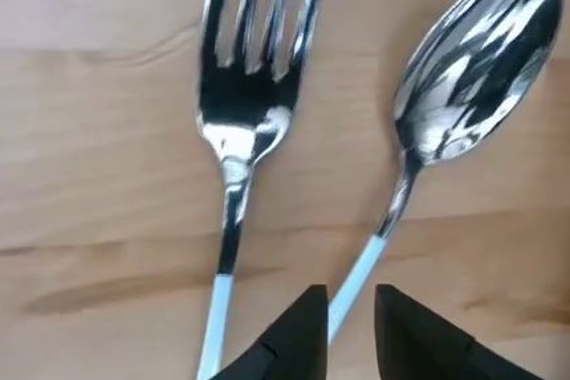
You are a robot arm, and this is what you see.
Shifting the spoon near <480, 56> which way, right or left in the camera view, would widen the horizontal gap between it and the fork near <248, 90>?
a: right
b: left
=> a: right
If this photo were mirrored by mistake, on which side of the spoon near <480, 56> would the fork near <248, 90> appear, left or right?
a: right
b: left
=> a: right
